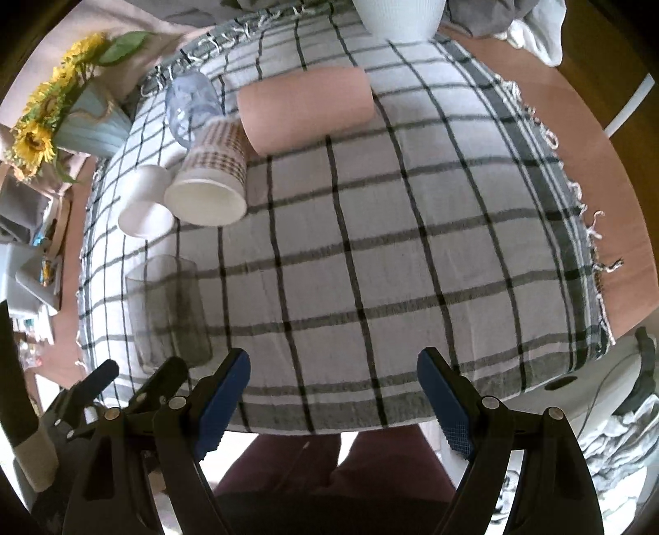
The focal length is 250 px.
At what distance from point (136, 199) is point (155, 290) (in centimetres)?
10.1

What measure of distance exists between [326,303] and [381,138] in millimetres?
156

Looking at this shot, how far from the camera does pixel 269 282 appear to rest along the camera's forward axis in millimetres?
204

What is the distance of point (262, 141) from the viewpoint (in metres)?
0.180

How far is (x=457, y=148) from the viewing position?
185mm

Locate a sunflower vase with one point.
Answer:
[82, 119]

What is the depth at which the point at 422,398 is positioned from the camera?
0.552 ft

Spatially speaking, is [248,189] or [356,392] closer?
[356,392]

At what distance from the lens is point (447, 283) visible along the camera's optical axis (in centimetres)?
17.5

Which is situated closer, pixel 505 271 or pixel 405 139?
pixel 505 271

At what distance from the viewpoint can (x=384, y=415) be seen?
17.2 cm

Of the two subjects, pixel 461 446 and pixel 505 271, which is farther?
pixel 505 271

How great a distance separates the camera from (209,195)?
0.628 feet

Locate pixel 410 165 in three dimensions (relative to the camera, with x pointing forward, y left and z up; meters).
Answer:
(0.192, -0.066, 0.100)

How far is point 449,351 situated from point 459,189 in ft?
0.425

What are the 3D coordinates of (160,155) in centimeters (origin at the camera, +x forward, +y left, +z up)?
(26.8, 25.0, 18.4)

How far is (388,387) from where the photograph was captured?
0.175m

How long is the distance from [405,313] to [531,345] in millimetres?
114
